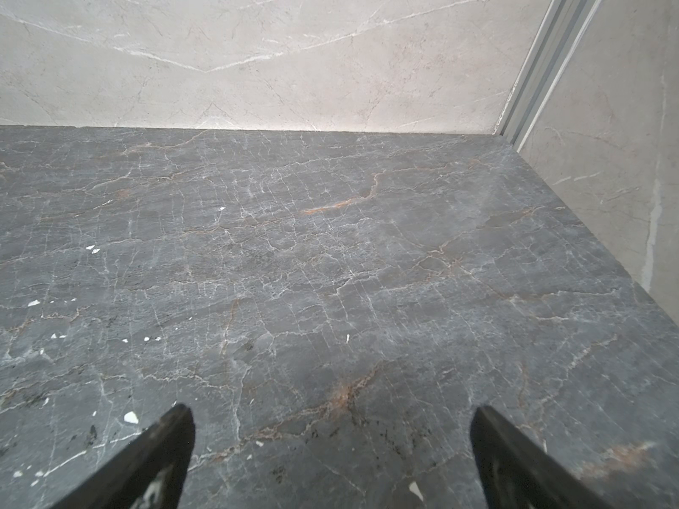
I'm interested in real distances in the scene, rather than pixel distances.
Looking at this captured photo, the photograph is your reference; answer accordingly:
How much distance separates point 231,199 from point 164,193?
69 millimetres

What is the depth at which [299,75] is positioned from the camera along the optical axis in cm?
37.9

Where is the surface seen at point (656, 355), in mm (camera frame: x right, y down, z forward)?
(229, 68, 210)

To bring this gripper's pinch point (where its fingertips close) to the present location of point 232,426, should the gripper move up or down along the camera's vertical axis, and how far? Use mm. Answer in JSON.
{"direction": "down", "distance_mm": 41}

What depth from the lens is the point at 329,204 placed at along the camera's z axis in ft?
0.977

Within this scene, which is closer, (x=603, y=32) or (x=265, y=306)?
(x=265, y=306)

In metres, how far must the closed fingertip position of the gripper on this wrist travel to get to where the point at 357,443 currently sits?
0.084

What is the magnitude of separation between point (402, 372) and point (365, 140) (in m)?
0.298

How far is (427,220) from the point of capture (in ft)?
0.956

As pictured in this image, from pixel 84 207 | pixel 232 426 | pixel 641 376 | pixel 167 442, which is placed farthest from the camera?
pixel 84 207

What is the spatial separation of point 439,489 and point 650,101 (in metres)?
0.397

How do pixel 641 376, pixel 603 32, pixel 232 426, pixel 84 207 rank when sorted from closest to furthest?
pixel 232 426, pixel 641 376, pixel 84 207, pixel 603 32

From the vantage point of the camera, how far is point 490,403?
180mm

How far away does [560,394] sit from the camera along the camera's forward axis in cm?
18.7

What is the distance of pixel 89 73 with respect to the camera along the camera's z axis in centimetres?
35.5

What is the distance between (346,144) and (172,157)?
21.5 centimetres

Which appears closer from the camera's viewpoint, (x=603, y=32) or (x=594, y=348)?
(x=594, y=348)

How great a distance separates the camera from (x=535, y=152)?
43.0 cm

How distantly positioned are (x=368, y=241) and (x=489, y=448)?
0.639 feet

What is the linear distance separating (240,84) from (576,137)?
0.442m

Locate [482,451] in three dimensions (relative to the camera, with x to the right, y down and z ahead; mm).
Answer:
(44, 56, 87)

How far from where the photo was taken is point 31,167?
0.306m

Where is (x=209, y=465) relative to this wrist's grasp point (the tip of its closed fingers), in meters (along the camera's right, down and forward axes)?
(-0.067, 0.054, 0.056)

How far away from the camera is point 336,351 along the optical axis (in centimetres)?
19.6

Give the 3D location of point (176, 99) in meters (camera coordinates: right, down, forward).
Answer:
(-0.221, -0.198, 0.384)

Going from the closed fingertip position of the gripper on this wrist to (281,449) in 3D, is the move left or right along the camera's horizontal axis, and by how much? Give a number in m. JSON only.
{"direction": "left", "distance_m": 0.029}

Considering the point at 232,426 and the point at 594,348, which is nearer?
the point at 232,426
